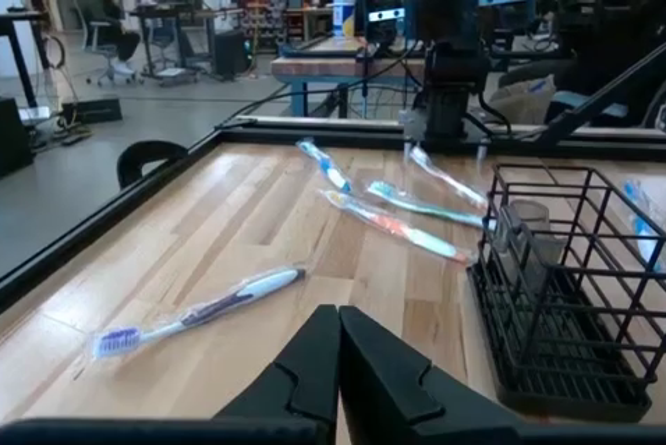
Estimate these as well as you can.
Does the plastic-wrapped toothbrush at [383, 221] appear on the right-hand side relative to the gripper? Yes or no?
Yes

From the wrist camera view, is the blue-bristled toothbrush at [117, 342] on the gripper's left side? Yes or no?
Yes

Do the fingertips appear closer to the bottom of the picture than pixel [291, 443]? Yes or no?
No.

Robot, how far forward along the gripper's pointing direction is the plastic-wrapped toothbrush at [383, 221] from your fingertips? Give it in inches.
Close to 14.9 in.

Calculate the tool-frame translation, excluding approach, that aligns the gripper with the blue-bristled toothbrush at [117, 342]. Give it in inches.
Go 5.4 in left and 4.4 in down.

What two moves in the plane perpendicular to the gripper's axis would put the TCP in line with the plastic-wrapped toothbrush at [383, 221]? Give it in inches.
Move 3.3 in right and 3.1 in down.

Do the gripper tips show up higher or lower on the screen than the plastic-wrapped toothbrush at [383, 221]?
In the camera image, the gripper tips appear lower than the plastic-wrapped toothbrush at [383, 221].

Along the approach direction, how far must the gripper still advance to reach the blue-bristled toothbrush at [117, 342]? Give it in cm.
About 18.0 cm along the axis.

